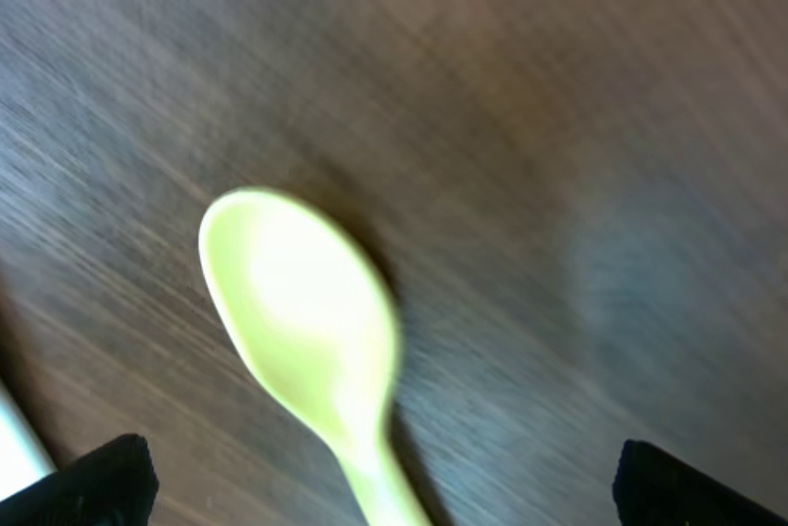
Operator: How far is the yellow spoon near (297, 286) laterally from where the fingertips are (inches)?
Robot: left: 0.7 in
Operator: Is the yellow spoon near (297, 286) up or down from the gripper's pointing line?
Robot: up
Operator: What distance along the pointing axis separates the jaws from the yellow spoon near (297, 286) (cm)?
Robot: 1.6 cm
